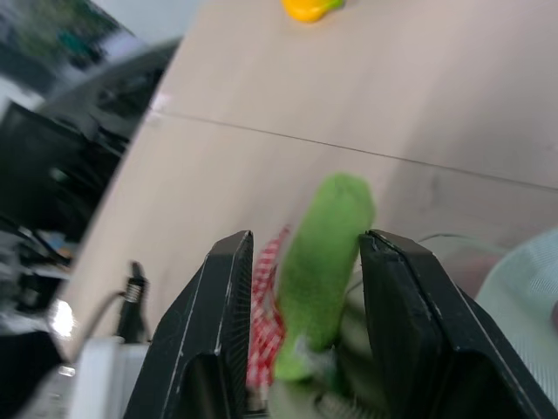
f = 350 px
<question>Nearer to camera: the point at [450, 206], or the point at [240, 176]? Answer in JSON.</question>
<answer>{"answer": "point at [450, 206]"}</answer>
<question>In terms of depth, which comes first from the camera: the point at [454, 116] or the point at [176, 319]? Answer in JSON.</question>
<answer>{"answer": "point at [176, 319]"}</answer>
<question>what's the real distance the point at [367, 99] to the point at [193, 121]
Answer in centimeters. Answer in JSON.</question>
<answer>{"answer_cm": 28.2}</answer>
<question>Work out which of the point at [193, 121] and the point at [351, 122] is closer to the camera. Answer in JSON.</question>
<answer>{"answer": "point at [351, 122]"}</answer>
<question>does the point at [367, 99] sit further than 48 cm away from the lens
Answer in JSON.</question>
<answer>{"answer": false}</answer>
